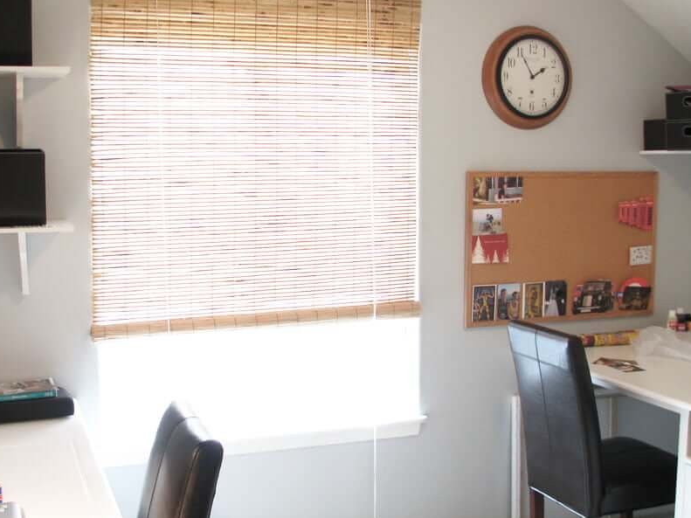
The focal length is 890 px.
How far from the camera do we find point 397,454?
3.40 m

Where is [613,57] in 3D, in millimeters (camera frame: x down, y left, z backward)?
(-811, -1076, -3618)

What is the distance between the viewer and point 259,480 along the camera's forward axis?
319 centimetres

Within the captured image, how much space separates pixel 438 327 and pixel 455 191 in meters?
0.52

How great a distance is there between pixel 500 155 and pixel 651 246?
0.81m

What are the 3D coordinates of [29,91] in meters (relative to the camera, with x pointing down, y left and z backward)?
(-0.53, 1.00, -2.76)

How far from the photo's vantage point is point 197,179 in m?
3.02

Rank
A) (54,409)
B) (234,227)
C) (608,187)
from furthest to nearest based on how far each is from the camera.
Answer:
(608,187) > (234,227) > (54,409)

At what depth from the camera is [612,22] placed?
3603 mm

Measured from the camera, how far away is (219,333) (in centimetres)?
315

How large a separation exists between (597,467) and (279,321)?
45.6 inches

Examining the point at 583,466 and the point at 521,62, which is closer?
the point at 583,466

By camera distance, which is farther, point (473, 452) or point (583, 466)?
point (473, 452)

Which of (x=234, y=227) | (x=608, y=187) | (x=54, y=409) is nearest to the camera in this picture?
(x=54, y=409)

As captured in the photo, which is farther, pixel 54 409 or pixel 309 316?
pixel 309 316

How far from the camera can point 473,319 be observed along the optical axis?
3.45m

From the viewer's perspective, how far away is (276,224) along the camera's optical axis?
10.3 feet

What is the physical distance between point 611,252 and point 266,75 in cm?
160

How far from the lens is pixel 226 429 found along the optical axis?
3176 millimetres

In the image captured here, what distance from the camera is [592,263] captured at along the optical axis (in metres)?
3.64

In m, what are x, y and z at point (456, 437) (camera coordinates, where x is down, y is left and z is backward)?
(0.69, -0.43, -3.49)

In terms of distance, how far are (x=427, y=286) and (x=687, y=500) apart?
114cm

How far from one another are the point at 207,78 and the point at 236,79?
4.0 inches
